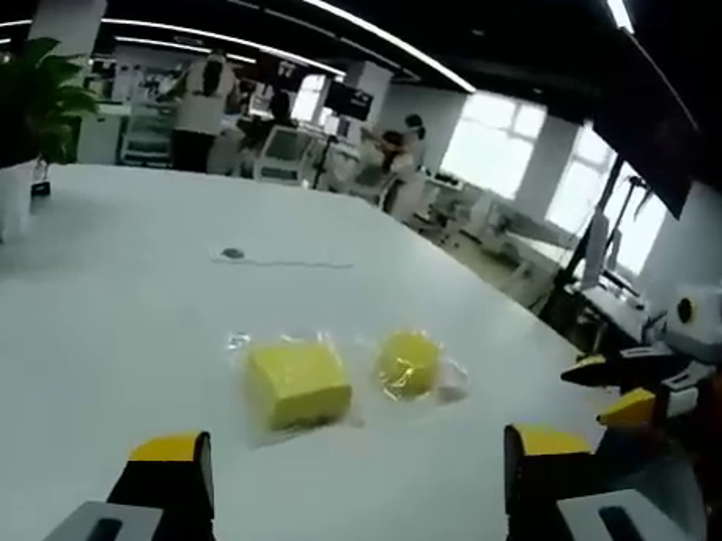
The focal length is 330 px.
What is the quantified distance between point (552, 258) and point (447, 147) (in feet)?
13.87

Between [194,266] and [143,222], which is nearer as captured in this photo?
[194,266]

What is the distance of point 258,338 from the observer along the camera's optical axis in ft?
1.27

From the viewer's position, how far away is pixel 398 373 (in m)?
0.39

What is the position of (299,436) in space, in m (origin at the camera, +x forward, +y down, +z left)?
(0.280, 0.154, 0.057)

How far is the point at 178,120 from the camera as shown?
7.451 ft

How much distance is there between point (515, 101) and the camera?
4682 mm

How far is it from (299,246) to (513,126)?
5.34m

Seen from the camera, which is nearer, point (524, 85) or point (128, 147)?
point (128, 147)

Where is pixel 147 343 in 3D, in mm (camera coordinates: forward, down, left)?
(304, 78, 233)

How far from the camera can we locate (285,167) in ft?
9.43

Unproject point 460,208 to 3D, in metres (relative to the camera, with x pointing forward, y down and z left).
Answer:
(4.777, -0.931, -1.478)

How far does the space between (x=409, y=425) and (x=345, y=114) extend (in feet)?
12.69

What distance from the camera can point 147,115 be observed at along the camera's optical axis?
7.569ft

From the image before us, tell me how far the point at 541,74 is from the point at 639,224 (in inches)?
94.73

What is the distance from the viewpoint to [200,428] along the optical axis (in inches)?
9.64

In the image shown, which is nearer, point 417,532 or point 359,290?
point 417,532

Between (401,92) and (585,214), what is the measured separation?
457.7cm

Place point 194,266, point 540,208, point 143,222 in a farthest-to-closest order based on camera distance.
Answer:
point 540,208
point 143,222
point 194,266

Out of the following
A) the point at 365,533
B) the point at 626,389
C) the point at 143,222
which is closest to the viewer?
the point at 365,533

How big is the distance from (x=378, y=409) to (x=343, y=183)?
2.95m

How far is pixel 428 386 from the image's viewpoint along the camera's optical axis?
406mm

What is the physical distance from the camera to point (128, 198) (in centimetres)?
61.8
